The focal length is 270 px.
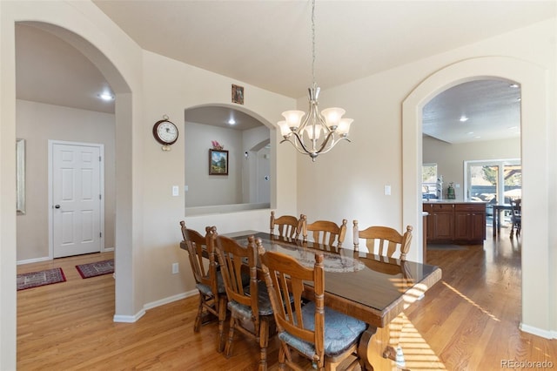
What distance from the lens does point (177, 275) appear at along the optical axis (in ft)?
10.0

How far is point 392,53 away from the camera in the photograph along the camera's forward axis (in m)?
2.86

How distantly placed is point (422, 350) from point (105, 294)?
11.0 feet

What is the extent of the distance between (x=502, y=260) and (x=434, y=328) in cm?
319

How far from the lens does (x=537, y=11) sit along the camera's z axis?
84.9 inches

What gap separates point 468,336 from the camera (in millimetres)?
2238

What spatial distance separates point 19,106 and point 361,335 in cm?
589

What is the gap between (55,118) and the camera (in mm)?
4645

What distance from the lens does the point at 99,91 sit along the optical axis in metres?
3.98

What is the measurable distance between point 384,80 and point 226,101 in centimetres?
202

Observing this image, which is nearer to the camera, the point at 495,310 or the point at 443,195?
the point at 495,310

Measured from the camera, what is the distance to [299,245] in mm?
2438

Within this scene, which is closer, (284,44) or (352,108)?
(284,44)

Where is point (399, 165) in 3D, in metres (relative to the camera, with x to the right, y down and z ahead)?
(1.46, -0.24, 3.21)

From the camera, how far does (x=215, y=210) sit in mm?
3576

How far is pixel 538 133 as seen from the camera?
7.49 feet

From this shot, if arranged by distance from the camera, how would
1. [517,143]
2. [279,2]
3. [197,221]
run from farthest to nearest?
[517,143] > [197,221] > [279,2]

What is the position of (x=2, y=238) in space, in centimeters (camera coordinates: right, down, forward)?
(-140, 27, 134)

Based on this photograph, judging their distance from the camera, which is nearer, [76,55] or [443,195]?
[76,55]

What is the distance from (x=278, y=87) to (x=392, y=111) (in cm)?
162

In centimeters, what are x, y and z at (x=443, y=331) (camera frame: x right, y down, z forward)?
(144, 128, 233)

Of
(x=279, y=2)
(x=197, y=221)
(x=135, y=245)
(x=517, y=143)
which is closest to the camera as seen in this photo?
(x=279, y=2)

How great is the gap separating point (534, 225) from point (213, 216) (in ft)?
10.6
